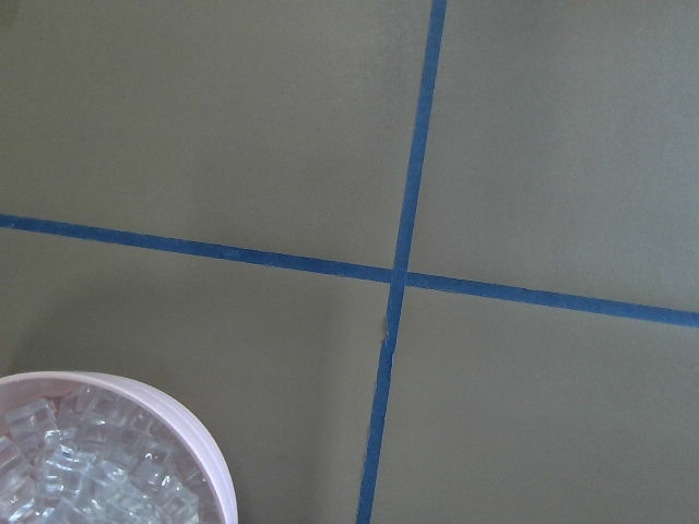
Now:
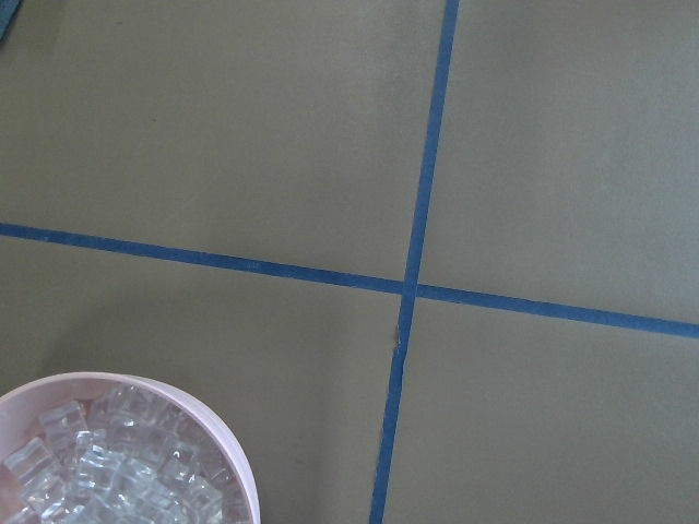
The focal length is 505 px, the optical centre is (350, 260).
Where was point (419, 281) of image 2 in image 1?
[409, 268]
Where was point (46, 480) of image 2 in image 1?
[14, 482]
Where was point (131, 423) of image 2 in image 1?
[103, 421]
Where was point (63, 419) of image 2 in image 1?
[32, 418]
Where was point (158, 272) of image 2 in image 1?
[132, 260]
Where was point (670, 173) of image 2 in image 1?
[680, 150]
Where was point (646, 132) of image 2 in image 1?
[655, 106]
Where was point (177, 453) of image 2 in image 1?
[149, 455]
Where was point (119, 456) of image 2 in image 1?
[89, 457]
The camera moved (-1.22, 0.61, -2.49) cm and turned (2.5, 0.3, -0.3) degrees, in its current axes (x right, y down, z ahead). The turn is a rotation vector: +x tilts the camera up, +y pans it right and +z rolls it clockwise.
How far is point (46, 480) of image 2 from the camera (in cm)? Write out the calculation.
In image 1: (14, 482)
Lens distortion: small
With the camera's turn undone = (14, 482) rotated by (-2.5, -0.3, 0.3) degrees = (2, 508)
Disparity in x = 2 - 46 = -44 px
Pixels from centre = 2 - 350 = -348 px
Depth = (focal length * move right - pixels from centre * move ahead) / disparity = (505 * (-1.22) - (-348) * (-2.49)) / (-44) = (-616.1 - 866.52) / (-44) = -1482.62 / (-44) = 33.7 cm
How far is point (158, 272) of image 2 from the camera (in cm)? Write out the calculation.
In image 1: (132, 260)
Lens distortion: small
With the camera's turn undone = (132, 260) rotated by (-2.5, -0.3, 0.3) degrees = (129, 281)
Disparity in x = 129 - 158 = -29 px
Pixels from centre = 129 - 350 = -221 px
Depth = (focal length * move right - pixels from centre * move ahead) / disparity = (505 * (-1.22) - (-221) * (-2.49)) / (-29) = (-616.1 - 550.29) / (-29) = -1166.39 / (-29) = 40.2 cm
